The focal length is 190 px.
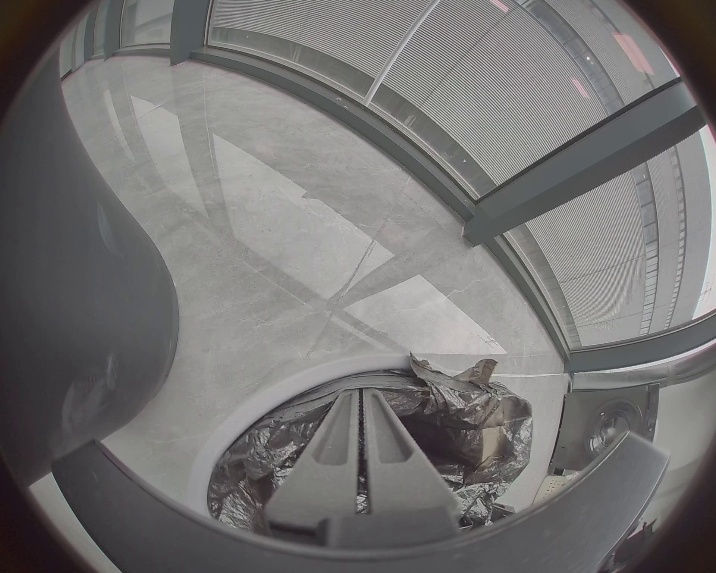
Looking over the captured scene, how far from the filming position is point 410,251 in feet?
1.58

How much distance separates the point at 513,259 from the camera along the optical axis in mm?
672

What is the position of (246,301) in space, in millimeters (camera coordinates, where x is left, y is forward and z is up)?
(186, 296, -22)

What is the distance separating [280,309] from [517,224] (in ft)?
2.24

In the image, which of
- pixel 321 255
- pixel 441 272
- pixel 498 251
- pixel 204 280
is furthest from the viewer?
pixel 498 251

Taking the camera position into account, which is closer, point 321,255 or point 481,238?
point 321,255

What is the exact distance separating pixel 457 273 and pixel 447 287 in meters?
0.07

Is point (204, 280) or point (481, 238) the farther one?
point (481, 238)

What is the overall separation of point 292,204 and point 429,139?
20.66 inches

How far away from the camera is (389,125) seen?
53.4 cm

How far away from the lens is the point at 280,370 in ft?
0.96

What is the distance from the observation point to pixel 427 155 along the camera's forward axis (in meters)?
0.57

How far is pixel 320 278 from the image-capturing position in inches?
14.26

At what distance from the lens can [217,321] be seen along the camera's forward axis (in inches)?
10.54

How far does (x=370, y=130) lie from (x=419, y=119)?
0.17 meters

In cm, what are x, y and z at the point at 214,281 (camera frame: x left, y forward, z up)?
(24.2, 27.9, 1.2)

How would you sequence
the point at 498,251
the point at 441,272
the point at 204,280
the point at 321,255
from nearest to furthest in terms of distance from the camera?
the point at 204,280 < the point at 321,255 < the point at 441,272 < the point at 498,251

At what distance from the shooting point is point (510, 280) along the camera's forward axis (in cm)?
71.7

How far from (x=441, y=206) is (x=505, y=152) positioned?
0.943ft

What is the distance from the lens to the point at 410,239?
0.49m

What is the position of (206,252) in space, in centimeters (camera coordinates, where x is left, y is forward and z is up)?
(26.4, 28.2, 6.2)

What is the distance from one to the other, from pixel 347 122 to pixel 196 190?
0.51 meters

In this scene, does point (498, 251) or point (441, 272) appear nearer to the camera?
point (441, 272)
